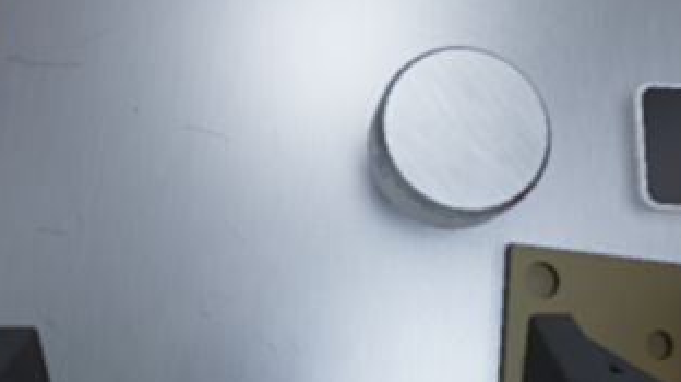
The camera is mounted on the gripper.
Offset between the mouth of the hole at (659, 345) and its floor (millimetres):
7 millimetres
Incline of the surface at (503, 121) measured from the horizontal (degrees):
0°
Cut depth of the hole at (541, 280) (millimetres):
7 millimetres
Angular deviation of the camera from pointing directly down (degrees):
15°
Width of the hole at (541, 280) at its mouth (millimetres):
18 millimetres
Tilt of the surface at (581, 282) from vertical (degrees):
90°
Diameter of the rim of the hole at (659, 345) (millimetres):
15 millimetres
